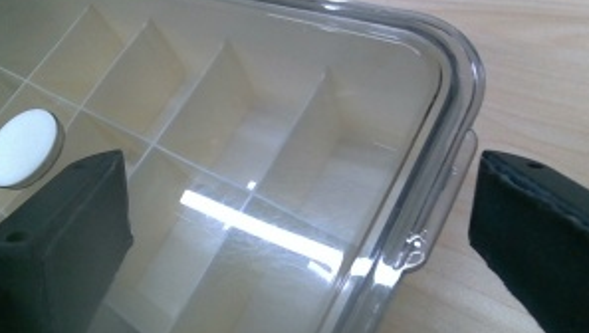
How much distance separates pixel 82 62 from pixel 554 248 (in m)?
0.27

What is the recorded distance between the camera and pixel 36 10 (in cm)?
26.9

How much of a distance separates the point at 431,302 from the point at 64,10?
0.906 ft

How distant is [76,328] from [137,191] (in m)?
0.13

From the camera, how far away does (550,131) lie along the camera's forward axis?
19.9cm

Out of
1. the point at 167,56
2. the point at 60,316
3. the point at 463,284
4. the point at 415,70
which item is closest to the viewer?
the point at 60,316

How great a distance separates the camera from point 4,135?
0.546 ft

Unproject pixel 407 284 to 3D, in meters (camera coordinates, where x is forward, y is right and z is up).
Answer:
(0.185, 0.046, -0.049)

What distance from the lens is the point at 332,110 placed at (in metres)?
0.20

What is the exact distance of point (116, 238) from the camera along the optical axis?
0.283ft

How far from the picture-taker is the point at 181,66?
25.2 centimetres

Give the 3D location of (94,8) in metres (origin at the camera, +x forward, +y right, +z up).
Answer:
(0.253, -0.125, 0.098)

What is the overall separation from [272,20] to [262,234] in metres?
0.09

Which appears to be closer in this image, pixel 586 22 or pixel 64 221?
pixel 64 221

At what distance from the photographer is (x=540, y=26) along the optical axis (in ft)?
0.73

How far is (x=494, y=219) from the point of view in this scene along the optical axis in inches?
3.51

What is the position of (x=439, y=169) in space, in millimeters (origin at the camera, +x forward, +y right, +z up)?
(120, 39, -1)

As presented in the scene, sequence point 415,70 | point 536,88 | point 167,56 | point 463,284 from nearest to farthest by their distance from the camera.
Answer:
1. point 415,70
2. point 463,284
3. point 536,88
4. point 167,56

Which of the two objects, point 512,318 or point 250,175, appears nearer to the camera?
point 512,318

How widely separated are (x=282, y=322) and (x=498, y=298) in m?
0.09

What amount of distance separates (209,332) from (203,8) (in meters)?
0.14

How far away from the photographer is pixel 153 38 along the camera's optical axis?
23.2 cm

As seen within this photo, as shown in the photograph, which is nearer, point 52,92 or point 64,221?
point 64,221
